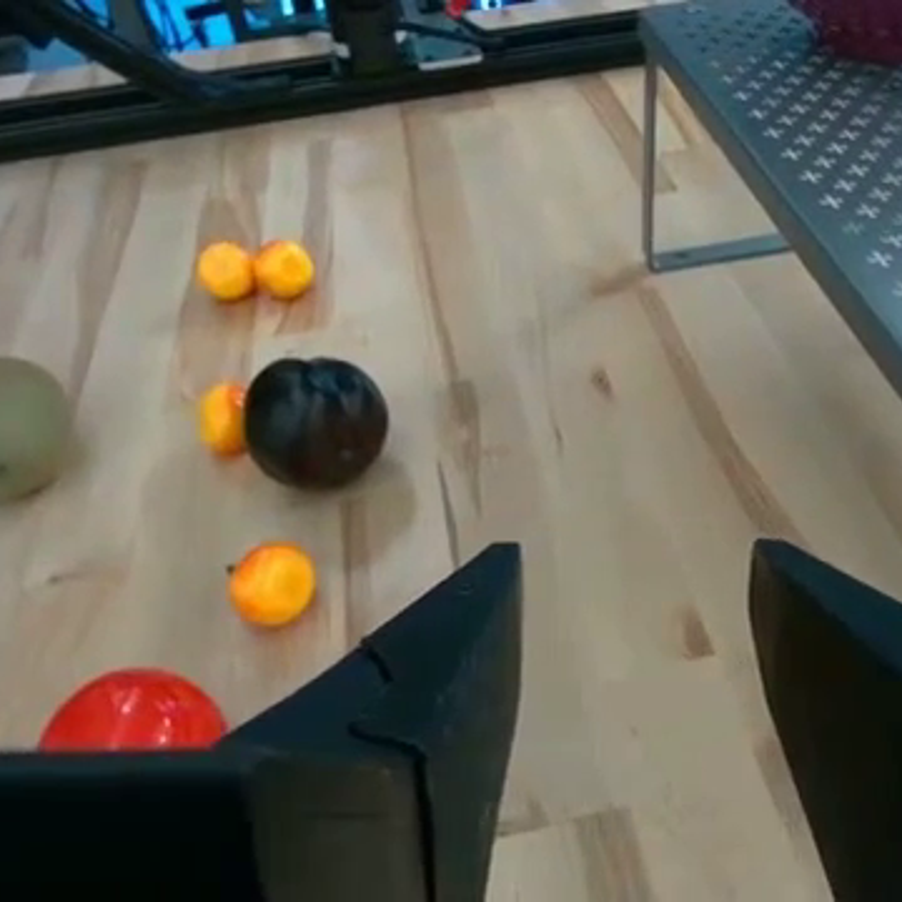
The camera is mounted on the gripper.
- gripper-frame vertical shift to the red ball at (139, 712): 10.6 centimeters down.
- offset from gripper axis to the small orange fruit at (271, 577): 12.4 centimeters left, 9.5 centimeters down.
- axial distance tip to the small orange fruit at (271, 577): 17.1 centimeters.
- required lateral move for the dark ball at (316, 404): Left.
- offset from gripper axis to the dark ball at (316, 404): 11.5 centimeters left, 4.3 centimeters down.
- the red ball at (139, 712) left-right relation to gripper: Left.
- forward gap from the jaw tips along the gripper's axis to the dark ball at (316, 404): 21.9 centimeters.
